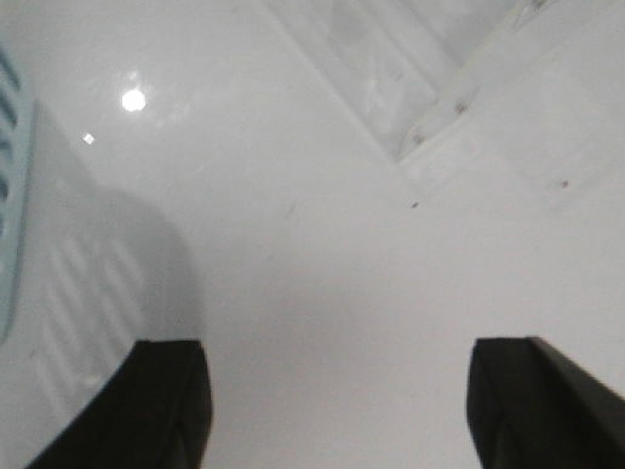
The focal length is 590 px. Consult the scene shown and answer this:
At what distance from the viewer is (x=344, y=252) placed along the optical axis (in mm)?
333

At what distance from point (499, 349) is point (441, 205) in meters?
0.24

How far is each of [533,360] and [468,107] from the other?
27.8cm

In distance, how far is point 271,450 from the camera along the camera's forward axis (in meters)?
0.30

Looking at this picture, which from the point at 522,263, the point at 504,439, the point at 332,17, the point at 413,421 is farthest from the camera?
the point at 332,17

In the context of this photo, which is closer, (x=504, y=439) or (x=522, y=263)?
(x=504, y=439)

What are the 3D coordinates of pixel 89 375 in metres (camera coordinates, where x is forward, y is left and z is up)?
(0.314, 0.115, -0.072)

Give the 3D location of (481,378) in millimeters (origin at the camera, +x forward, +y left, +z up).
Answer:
(104, -29, -25)

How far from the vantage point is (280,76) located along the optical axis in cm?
36.5

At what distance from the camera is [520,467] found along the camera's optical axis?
0.09 meters

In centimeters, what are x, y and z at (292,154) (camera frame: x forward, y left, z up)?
(35.0, 1.2, 4.7)

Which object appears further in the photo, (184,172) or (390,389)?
(184,172)

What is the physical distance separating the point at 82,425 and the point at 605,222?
0.32 meters

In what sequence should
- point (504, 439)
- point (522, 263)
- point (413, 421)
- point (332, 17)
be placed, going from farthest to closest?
point (332, 17) → point (522, 263) → point (413, 421) → point (504, 439)

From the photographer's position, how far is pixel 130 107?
1.173ft

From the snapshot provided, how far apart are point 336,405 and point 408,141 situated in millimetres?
155

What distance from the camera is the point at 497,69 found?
0.37m

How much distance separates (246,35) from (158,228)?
0.13 meters

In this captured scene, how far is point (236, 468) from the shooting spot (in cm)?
30.2

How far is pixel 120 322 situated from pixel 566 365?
0.873 feet

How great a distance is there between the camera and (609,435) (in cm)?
7.9

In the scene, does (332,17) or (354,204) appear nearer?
(354,204)

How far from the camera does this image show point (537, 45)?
37.3 cm
